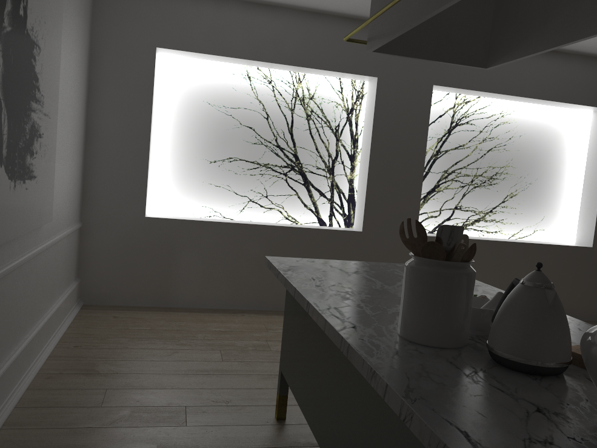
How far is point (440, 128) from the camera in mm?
4953

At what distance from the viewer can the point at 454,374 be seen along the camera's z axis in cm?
112

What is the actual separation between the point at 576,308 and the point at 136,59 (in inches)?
173

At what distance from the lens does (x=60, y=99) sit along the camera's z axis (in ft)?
9.86

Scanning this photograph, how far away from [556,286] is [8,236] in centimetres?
453

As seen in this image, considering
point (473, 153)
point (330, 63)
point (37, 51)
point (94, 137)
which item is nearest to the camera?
point (37, 51)

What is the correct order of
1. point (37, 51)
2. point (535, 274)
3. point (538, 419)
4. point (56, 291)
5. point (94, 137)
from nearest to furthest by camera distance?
point (538, 419) → point (535, 274) → point (37, 51) → point (56, 291) → point (94, 137)

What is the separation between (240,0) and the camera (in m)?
4.04

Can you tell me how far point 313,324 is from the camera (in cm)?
192

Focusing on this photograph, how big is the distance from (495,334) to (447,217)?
13.1ft

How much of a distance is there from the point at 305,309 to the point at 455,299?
1.76ft

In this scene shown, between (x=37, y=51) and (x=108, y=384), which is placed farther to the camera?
(x=108, y=384)

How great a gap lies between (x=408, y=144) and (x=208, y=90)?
172cm

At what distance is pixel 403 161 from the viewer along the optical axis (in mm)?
4472

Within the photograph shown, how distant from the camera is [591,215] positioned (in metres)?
5.00

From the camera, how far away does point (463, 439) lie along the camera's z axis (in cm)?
83

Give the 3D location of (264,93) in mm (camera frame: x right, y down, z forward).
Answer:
(-289, -1109, 4565)

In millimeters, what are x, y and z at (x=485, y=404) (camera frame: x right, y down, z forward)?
(336, 325, 971)

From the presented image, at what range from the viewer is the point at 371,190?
4.44 meters

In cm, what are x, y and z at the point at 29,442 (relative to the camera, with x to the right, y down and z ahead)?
(-103, 83, 205)

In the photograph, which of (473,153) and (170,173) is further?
(473,153)

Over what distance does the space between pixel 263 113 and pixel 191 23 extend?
946 millimetres

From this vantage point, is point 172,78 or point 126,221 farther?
point 172,78
